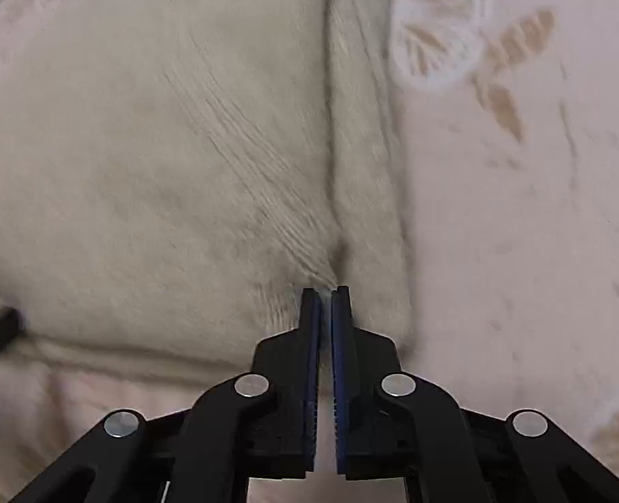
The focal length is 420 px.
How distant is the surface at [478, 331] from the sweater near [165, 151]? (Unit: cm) 12.9cm
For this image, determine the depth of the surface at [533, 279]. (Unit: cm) 13.6cm
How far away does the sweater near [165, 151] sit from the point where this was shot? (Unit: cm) 14.4cm
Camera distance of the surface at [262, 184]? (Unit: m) 0.132m
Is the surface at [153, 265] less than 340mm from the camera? Yes
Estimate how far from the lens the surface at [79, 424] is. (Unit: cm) 18.8cm
